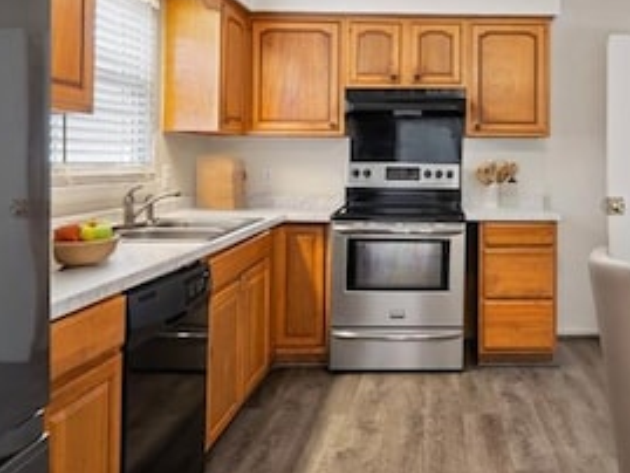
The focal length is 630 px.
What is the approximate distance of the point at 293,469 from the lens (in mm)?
2806

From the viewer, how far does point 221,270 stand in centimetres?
292

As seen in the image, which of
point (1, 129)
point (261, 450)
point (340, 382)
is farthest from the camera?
point (340, 382)

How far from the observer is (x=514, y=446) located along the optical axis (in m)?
2.83

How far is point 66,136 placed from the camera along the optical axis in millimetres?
2901

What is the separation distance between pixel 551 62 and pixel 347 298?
2116 millimetres

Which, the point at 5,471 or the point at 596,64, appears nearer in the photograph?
the point at 5,471

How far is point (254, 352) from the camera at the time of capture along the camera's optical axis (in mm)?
3557

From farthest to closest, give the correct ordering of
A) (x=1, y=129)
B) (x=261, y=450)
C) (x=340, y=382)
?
(x=340, y=382)
(x=261, y=450)
(x=1, y=129)

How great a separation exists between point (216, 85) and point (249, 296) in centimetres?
122

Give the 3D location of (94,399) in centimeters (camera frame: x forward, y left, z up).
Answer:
(191, 54, -41)

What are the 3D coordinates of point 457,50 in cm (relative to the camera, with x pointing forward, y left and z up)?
(397, -94, 123)

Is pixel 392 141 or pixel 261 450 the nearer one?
pixel 261 450

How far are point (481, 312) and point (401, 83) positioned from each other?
5.10ft

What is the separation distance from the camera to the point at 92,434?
1.92 m

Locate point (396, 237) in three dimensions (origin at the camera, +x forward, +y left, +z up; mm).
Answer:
(3748, -507, 3)

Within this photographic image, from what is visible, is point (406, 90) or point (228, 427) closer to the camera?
point (228, 427)

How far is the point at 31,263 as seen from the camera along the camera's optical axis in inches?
46.3

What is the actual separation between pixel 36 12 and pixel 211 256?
1.72 meters

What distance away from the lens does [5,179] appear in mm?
1089

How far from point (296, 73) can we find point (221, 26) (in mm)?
654

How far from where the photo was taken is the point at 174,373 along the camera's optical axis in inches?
93.7

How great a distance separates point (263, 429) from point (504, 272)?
5.29ft
